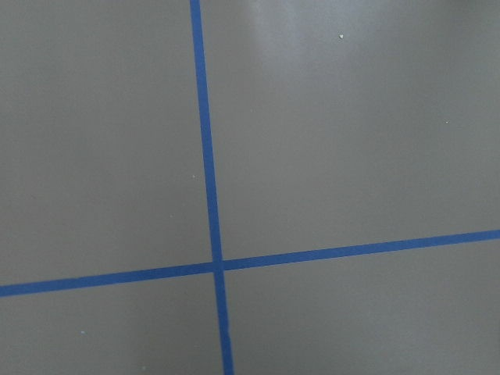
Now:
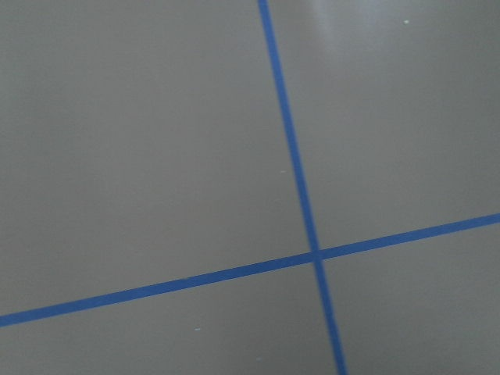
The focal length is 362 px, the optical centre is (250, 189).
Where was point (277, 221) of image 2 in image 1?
[182, 227]
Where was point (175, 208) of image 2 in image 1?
[74, 203]
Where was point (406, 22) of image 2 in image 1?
[342, 36]
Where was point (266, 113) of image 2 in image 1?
[182, 114]
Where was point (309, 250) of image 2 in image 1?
[212, 260]
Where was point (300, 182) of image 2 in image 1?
[211, 189]
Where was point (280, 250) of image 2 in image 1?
[181, 257]
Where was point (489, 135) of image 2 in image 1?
[413, 161]
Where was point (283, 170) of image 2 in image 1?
[194, 175]
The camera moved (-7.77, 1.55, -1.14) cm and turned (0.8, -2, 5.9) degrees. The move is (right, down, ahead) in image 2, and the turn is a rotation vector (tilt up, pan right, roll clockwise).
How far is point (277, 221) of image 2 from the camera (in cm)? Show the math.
Same point in image 1: (182, 227)
Lens distortion: small
Without the rotation = (182, 227) rotated by (-0.8, 2, -5.9) degrees = (199, 238)
Disparity in x = 199 − 277 = -78 px
Pixels from centre = 199 − 250 = -51 px
Depth = (focal length × move right − pixels from centre × move ahead) / disparity = (362 × (-7.77) − (-51) × (-1.14)) / (-78) = (-2812.74 − 58.14) / (-78) = -2870.88 / (-78) = 36.8 cm
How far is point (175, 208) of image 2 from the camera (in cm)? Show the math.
Same point in image 1: (74, 203)
Lens distortion: small
Without the rotation = (74, 203) rotated by (-0.8, 2, -5.9) degrees = (92, 225)
Disparity in x = 92 − 175 = -83 px
Pixels from centre = 92 − 250 = -158 px
Depth = (focal length × move right − pixels from centre × move ahead) / disparity = (362 × (-7.77) − (-158) × (-1.14)) / (-83) = (-2812.74 − 180.12) / (-83) = -2992.86 / (-83) = 36.1 cm
